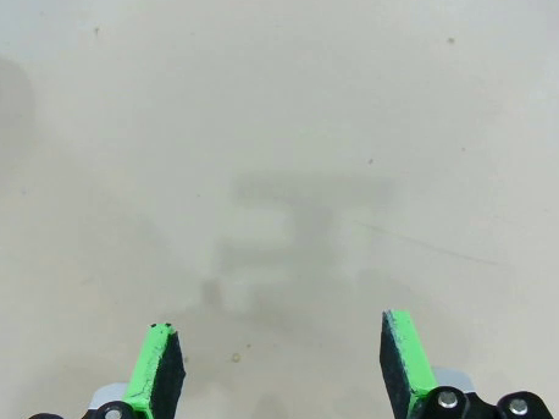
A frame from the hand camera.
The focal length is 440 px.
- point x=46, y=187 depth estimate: 214 mm
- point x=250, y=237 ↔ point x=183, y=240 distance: 33 mm
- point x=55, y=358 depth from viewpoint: 211 mm
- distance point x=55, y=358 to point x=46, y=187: 94 mm
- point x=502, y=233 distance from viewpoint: 216 mm
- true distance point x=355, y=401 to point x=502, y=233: 118 mm
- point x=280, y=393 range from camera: 212 mm
